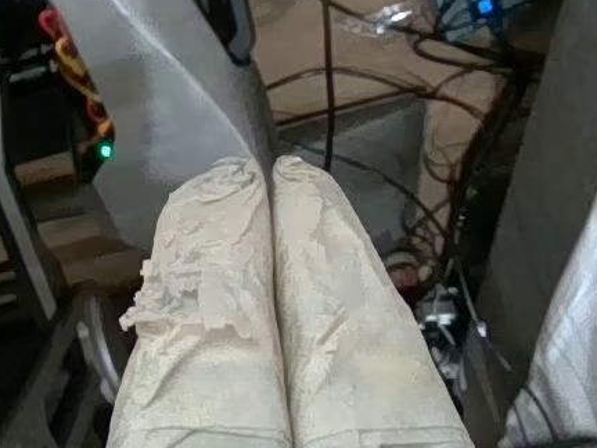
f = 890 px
The distance from the camera to the point at (532, 43) is 112 cm.
The distance from the camera to the point at (380, 38) is 108 cm.
The distance from the camera to the point at (593, 99) is 91 cm.
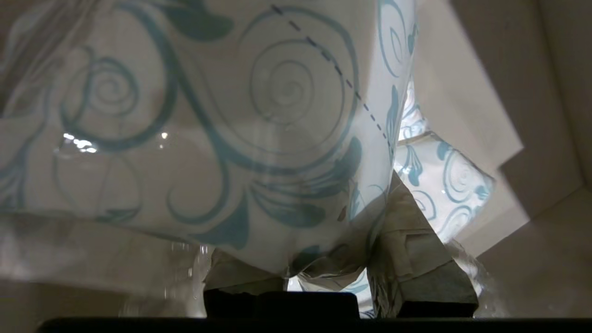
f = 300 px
The distance from the camera to the point at (562, 286) is 26 cm.
The distance from the camera to the point at (566, 213) is 28 cm.
The distance from the camera to the point at (573, 38) is 16 cm.
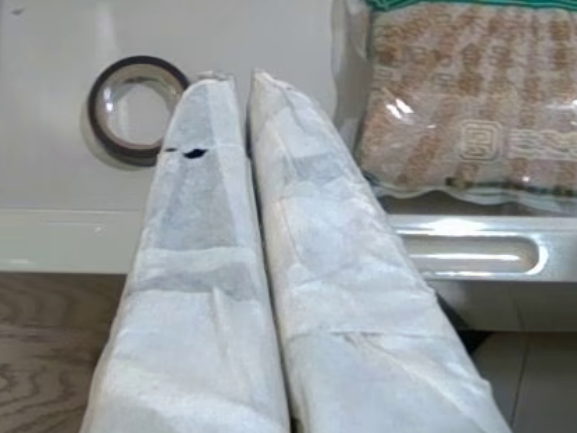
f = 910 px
The distance from the camera to the tape roll @ (135, 106) is 55 cm.
The distance from the camera to the point at (84, 369) is 92 cm.
The distance from the camera to the point at (472, 95) is 51 cm.
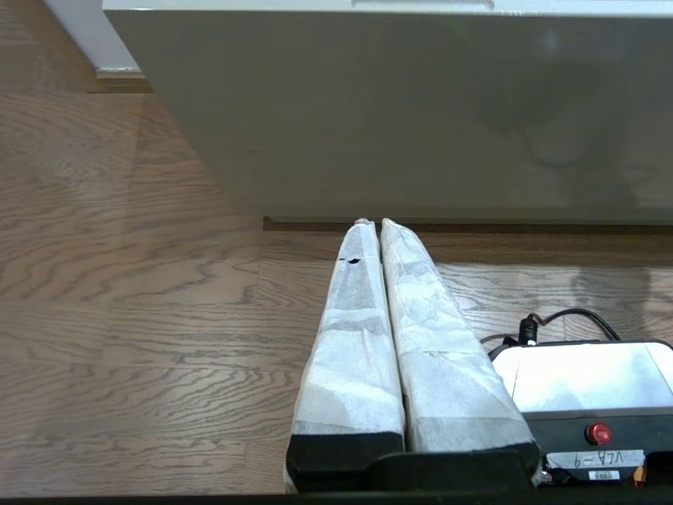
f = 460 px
The distance from the camera to the point at (268, 279) is 98 cm.
The distance from the camera to the point at (68, 462) is 89 cm.
The distance from the camera to the brown wood-grain floor @ (64, 280) is 99 cm.
